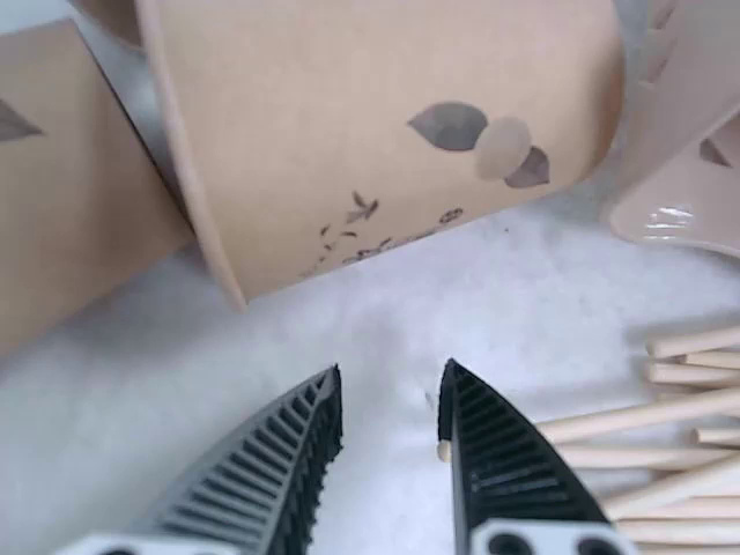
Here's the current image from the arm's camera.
Quick one: depth of point (x=497, y=264)? No need to be exact.
about 5 inches
Quick one: depth of point (x=696, y=475)? No need to be exact.
about 5 inches
Quick one: depth of point (x=581, y=224)? No need to be exact.
about 5 inches
Quick one: depth of point (x=364, y=490)? No need to be exact.
about 5 inches
Quick one: depth of point (x=422, y=517)? No need to be exact.
about 5 inches
Quick one: depth of point (x=600, y=186)? No need to be exact.
about 5 inches
How far apart are point (x=457, y=54) and point (x=581, y=224) in real space, point to point? No need to be exact.
about 3 inches
How far does point (x=457, y=54) lie from the point of view of this shot? No need to be exact.
about 3 inches
